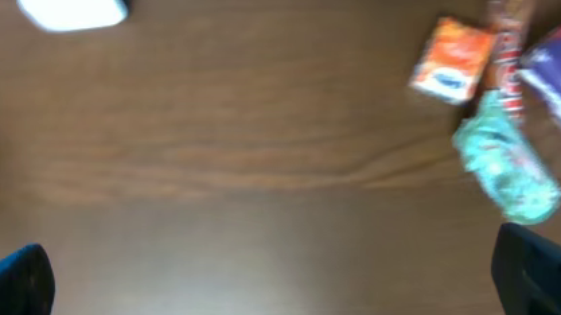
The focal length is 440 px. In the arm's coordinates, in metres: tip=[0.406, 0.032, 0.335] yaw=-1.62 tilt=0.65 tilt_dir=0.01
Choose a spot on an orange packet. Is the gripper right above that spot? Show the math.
Orange packet: pixel (447, 73)
Spot straight below the gripper: (277, 222)
Offset right in the image ≈ 0.164 m
Offset up in the image ≈ 0.141 m
Image right, in the arm's axes = (cos(yaw), sin(yaw)) = (cos(-1.62), sin(-1.62)) = (-0.049, -0.999)
Image up, in the arm's axes = (-sin(yaw), cos(yaw)) = (0.999, -0.049)
Move = offset right × image right + offset up × image up = 0.164 × (-0.049, -0.999) + 0.141 × (0.999, -0.049) = (0.133, -0.171) m
New position = tip + move = (0.406, 0.032) + (0.133, -0.171) = (0.539, -0.139) m
Length of the move = √(0.133² + (-0.171)²) = 0.217 m
Lined up (within 0.02 m)? 0.217 ≥ 0.02, so no
